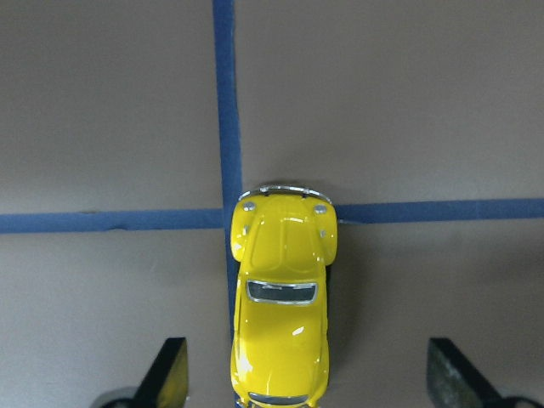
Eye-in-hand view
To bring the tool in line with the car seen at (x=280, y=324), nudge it left.
